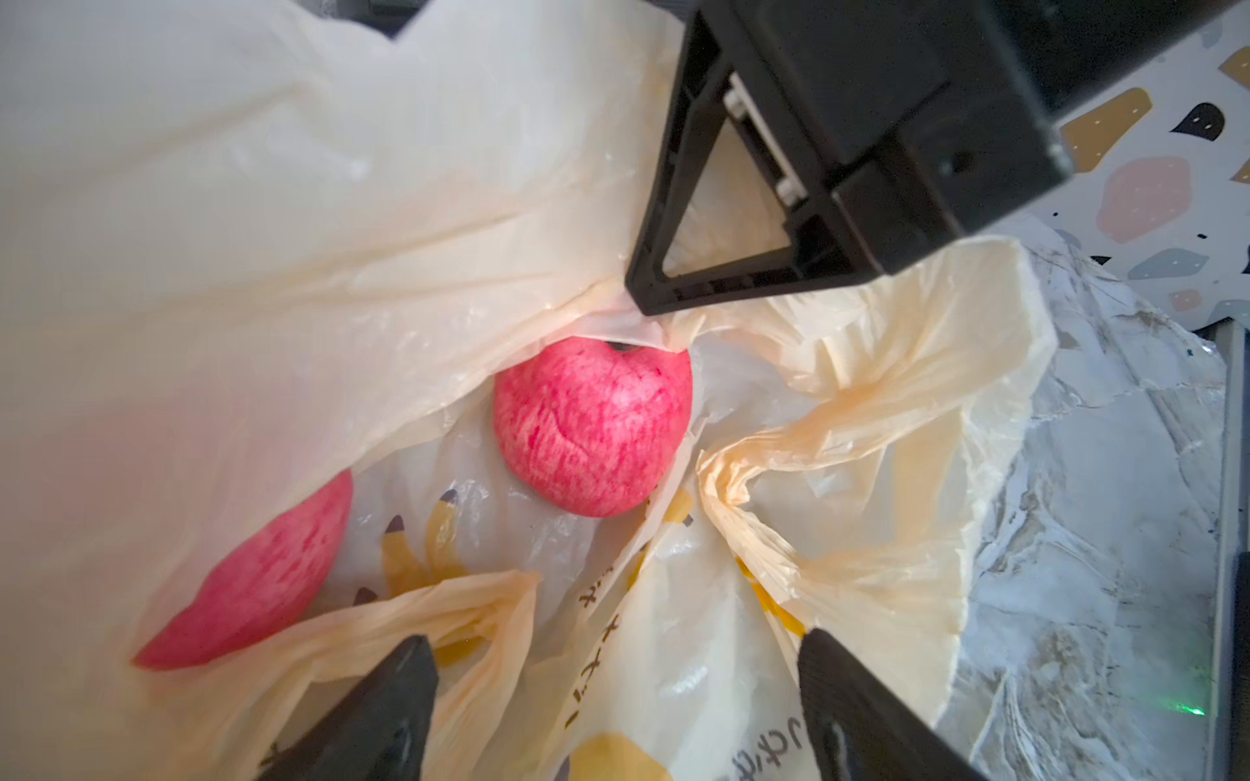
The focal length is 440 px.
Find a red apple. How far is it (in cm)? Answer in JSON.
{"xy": [592, 408], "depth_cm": 13.4}
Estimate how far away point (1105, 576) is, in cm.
23.9
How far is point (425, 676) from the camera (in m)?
0.09
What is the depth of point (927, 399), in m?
0.12
